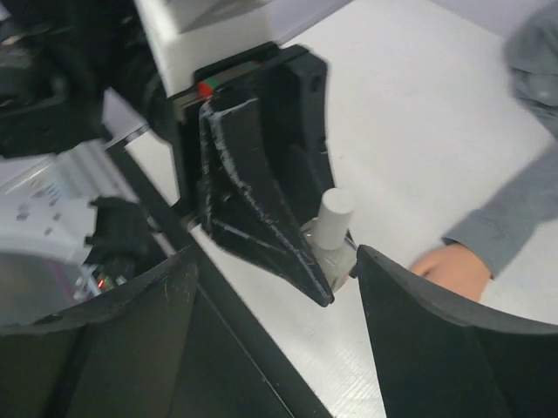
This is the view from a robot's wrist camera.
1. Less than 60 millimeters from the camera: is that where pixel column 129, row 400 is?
no
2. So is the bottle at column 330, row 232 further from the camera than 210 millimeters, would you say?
no
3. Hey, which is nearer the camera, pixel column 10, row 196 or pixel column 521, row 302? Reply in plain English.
The nearer to the camera, of pixel column 10, row 196 and pixel column 521, row 302, is pixel column 10, row 196.
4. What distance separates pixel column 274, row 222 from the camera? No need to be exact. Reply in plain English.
Pixel column 274, row 222 sits 163 millimeters from the camera.
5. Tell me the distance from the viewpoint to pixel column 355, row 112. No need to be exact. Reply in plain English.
Judging by eye, pixel column 355, row 112 is 615 millimeters from the camera.
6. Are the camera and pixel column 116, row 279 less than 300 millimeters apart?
no
